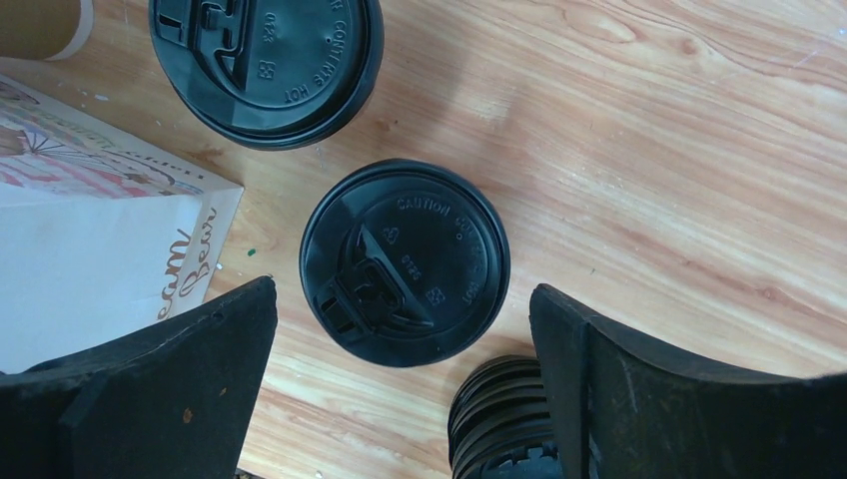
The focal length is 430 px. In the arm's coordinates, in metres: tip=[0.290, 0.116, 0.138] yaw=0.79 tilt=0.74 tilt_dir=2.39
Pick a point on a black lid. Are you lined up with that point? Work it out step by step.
Black lid: pixel (404, 249)
Going straight down, the gripper lands at: (406, 273)
Error right in the image ≈ -0.001 m
Error up in the image ≈ 0.010 m
Image right, in the arm's axes = (cos(yaw), sin(yaw)) = (cos(0.79), sin(0.79)) = (0.704, 0.710)
Image up, in the arm's axes = (-sin(yaw), cos(yaw)) = (-0.710, 0.704)
Move = error right × image right + error up × image up = -0.001 × (0.704, 0.710) + 0.010 × (-0.710, 0.704) = (-0.008, 0.006) m
Target = tip + move = (0.290, 0.116) + (-0.008, 0.006) = (0.282, 0.122) m
Length of the move = √((-0.008)² + 0.006²) = 0.010 m
Lined up (within 0.02 m)? 0.010 < 0.02, so yes
